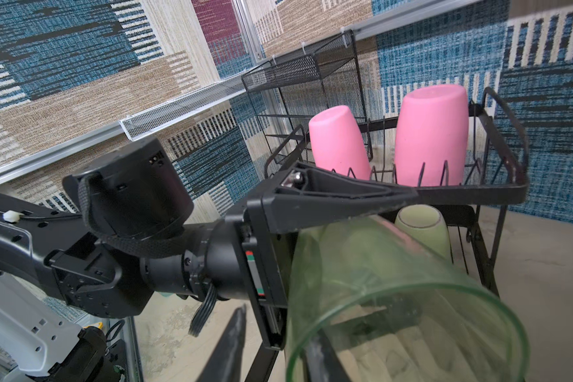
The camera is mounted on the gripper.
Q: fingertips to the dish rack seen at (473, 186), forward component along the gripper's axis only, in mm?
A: about 121mm
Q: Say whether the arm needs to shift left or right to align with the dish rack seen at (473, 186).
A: right
